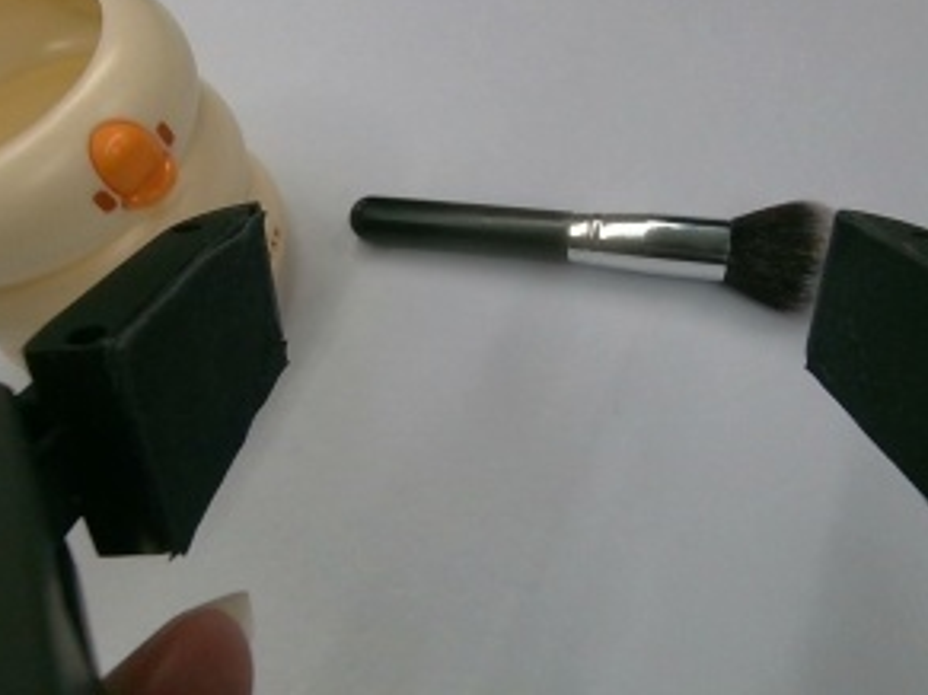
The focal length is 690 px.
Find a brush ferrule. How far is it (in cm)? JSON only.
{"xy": [677, 247], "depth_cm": 22.0}
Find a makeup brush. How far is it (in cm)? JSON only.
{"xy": [757, 250], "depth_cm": 21.2}
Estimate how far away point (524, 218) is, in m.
0.23
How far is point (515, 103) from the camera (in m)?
0.28
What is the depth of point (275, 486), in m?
0.21
